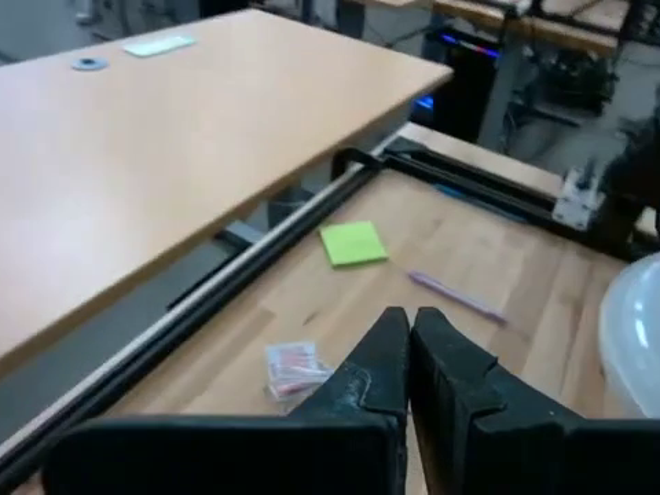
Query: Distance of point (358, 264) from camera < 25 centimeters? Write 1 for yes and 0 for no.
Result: 0
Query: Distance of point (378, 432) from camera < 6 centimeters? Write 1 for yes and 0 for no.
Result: 1
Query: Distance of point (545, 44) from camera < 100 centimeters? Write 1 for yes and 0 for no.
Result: 0
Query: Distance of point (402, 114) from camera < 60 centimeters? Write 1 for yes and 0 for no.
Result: 0
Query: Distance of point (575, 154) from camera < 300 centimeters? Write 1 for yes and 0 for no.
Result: 1
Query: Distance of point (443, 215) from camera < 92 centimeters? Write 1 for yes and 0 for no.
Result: 1
